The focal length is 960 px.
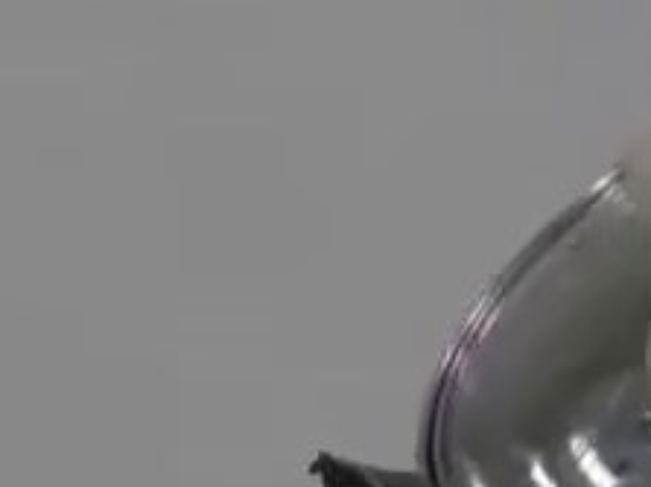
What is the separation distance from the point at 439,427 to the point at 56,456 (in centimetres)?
30.2

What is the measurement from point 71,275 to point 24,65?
0.126 metres

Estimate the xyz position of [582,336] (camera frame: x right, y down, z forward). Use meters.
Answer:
(0.093, 0.036, 0.397)

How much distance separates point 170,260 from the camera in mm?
573

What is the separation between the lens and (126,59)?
0.550 meters

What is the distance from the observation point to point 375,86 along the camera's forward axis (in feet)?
1.952

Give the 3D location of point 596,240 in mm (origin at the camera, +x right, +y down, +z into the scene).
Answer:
(103, -1, 417)

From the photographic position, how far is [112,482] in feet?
1.899

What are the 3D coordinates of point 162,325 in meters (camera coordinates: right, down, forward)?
(-0.099, 0.049, 0.576)

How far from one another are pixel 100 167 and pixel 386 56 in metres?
0.182

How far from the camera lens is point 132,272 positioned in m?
0.568

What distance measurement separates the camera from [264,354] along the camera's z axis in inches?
23.47

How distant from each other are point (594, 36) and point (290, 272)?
23.1 centimetres

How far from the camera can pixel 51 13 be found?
534mm

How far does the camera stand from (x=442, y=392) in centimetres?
37.0

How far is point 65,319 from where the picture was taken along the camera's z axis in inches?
21.97

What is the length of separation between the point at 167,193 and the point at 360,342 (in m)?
0.150

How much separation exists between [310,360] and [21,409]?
0.589ft
